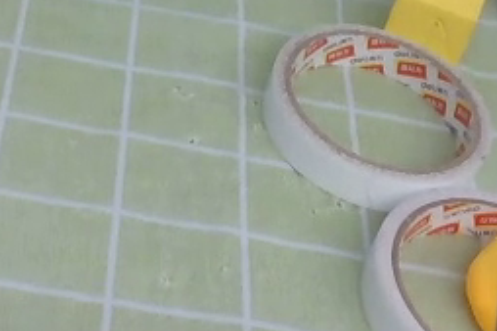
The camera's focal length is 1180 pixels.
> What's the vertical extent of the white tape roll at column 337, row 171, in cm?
1.6 cm
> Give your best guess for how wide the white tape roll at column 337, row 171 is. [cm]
9.0 cm
